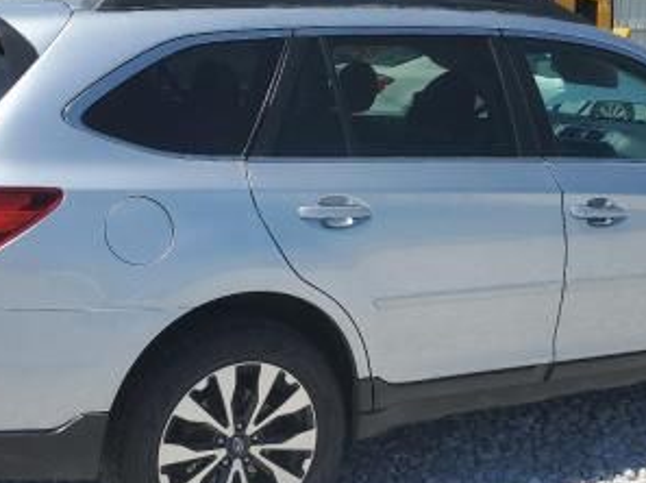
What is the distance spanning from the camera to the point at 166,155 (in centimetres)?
322

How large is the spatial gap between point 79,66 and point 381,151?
3.28 ft

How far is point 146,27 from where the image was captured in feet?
11.0

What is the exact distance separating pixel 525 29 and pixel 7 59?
1.87 meters

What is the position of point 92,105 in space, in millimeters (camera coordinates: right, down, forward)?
(-660, -388, 3173)

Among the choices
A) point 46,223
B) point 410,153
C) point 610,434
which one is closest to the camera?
point 46,223

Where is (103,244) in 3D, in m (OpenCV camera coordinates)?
(-0.61, 0.01, 3.06)

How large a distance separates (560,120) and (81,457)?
208 cm

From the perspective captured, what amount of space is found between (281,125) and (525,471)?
5.77ft

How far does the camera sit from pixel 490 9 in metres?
4.08

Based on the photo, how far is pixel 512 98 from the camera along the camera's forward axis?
3.93 metres

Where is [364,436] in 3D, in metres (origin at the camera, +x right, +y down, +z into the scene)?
(0.14, 0.65, 3.67)

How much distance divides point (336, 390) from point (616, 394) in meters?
2.08

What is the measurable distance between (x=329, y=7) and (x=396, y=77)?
0.33 metres

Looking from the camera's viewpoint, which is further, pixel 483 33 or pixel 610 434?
pixel 610 434

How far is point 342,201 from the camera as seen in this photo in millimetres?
3423

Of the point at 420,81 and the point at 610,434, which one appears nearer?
the point at 420,81

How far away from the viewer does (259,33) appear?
3513 mm

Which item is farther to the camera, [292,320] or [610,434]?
[610,434]

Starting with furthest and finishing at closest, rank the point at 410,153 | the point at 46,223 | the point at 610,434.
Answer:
the point at 610,434, the point at 410,153, the point at 46,223

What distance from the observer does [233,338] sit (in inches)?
129

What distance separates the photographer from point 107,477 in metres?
3.28

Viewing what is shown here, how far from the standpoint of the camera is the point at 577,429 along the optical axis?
15.4ft
